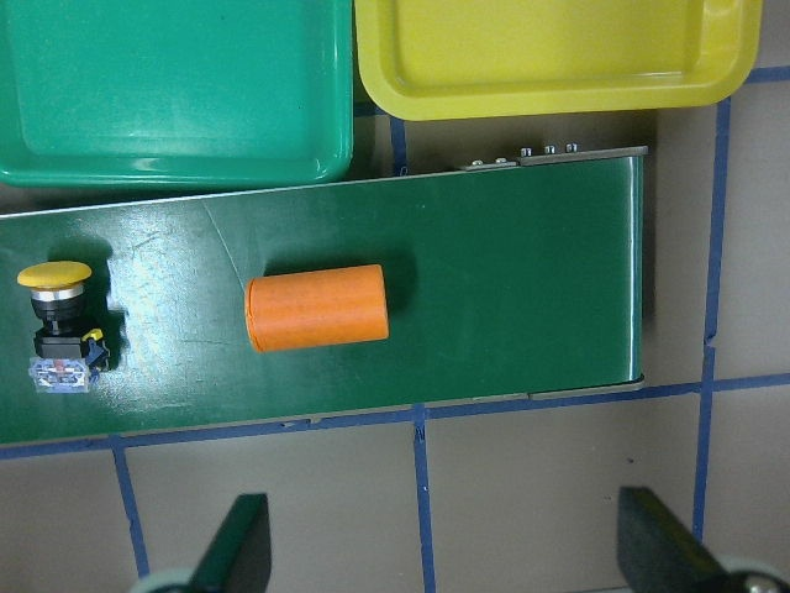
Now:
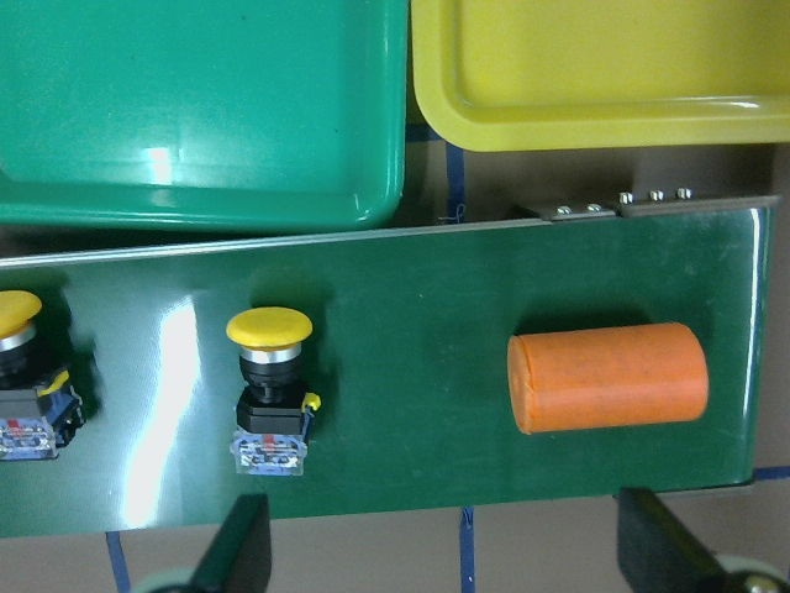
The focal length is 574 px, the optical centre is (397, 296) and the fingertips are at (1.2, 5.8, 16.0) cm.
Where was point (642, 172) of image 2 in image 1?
[551, 136]
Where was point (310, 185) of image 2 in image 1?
[279, 152]
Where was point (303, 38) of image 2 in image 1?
[271, 34]
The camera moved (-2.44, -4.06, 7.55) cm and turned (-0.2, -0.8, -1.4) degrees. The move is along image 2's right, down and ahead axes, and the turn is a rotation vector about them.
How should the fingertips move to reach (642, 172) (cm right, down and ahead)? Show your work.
Same point in image 1: (551, 136)
Lens distortion: small
Without the rotation = (551, 136) rotated by (0.2, 0.8, 1.4) degrees = (564, 137)
Disparity in x = 564 − 642 = -78 px
Pixels from centre = 564 − 397 = 167 px
Depth = (focal length × move right − pixels from centre × move ahead) / disparity = (574 × (-2.44) − 167 × 7.55) / (-78) = (-1400.56 − 1260.85) / (-78) = -2661.41 / (-78) = 34.1 cm
Right of the camera = (x − centre x) × depth / focal length = (642 − 397) × 34.1 / 574 = 14.6 cm
Down from the camera = (y − centre y) × depth / focal length = (172 − 296) × 34.1 / 574 = -7.4 cm
Offset = (right, down, depth) − fingertips = (14.6, -7.4, 34.1) − (1.2, 5.8, 16.0) = (13.4, -13.2, 18.1) cm
Between the fingers? no
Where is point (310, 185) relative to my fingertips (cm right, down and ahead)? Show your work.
Same point in image 1: (279, 152)
Lens distortion: small
Without the rotation = (279, 152) rotated by (0.2, 0.8, 1.4) degrees = (291, 148)
Disparity in y = 148 − 185 = -37 px
Pixels from centre = 148 − 296 = -148 px
Depth = (focal length × move down − pixels from centre × move ahead) / disparity = (574 × (-4.06) − (-148) × 7.55) / (-37) = (-2330.44 − (-1117.4)) / (-37) = -1213.04 / (-37) = 32.8 cm
Right of the camera = (x − centre x) × depth / focal length = (310 − 397) × 32.8 / 574 = -5.0 cm
Down from the camera = (y − centre y) × depth / focal length = (185 − 296) × 32.8 / 574 = -6.3 cm
Offset = (right, down, depth) − fingertips = (-5.0, -6.3, 32.8) − (1.2, 5.8, 16.0) = (-6.2, -12.1, 16.8) cm
Between the fingers? no
